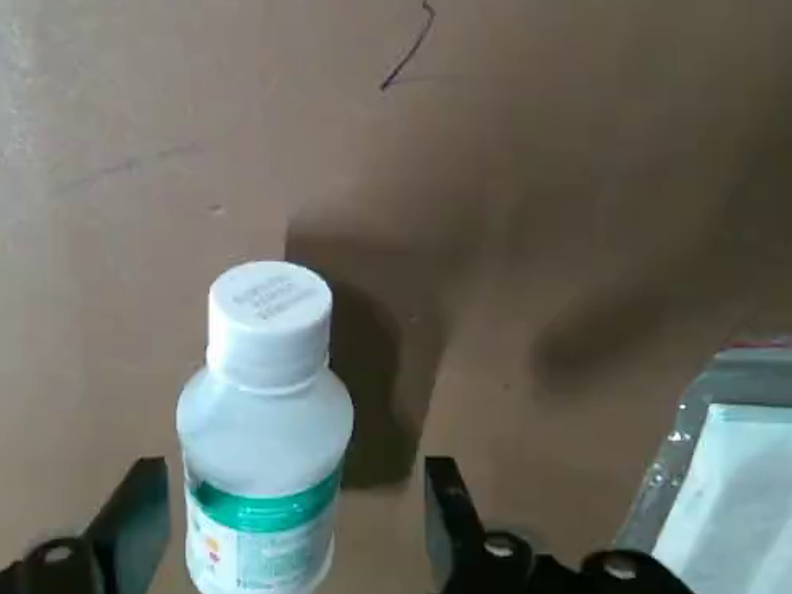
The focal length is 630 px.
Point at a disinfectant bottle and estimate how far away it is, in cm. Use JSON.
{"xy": [265, 415], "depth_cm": 14.7}
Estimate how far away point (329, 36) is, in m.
0.135
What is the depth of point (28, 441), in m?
0.214
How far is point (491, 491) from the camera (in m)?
0.204
